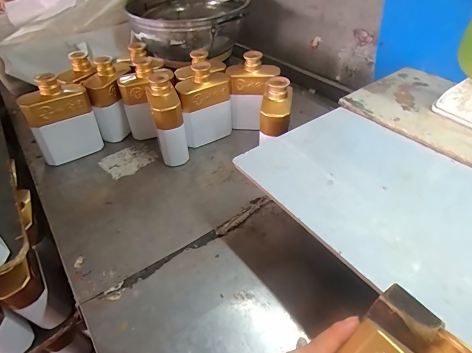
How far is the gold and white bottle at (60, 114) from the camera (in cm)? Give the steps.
Edge pixels: (41, 74), (82, 157)
True size ≈ 18.8 cm
Size in pixels = √((82 - 41)² + (157 - 74)²) = 93 px
Focal length ≈ 290 px
Distance from the camera = focal length · true size / size in pixels = 290 · 18.8 / 93 = 58.6 cm
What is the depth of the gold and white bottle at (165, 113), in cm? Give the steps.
Edge pixels: (156, 71), (180, 165)
True size ≈ 19.1 cm
Size in pixels = √((180 - 156)² + (165 - 71)²) = 97 px
Distance from the camera = focal length · true size / size in pixels = 290 · 19.1 / 97 = 57.1 cm
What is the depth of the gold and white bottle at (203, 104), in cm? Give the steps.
Edge pixels: (197, 62), (213, 141)
True size ≈ 16.7 cm
Size in pixels = √((213 - 197)² + (141 - 62)²) = 81 px
Distance from the camera = focal length · true size / size in pixels = 290 · 16.7 / 81 = 59.8 cm
